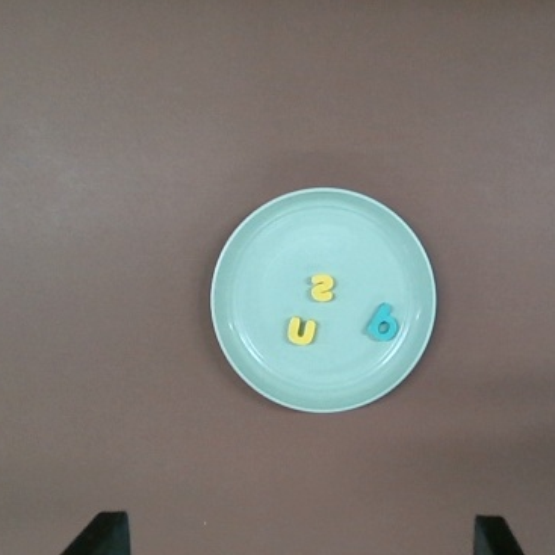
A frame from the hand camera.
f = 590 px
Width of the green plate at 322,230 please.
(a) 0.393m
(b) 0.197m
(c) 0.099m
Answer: b
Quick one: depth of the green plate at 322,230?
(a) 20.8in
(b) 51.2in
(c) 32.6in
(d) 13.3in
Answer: a
